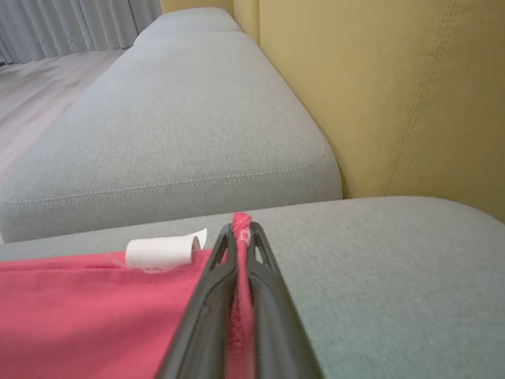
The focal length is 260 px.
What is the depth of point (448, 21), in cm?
23.5
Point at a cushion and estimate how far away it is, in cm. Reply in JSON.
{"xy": [187, 140], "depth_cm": 40.0}
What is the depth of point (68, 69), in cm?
234.1
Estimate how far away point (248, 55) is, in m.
0.77
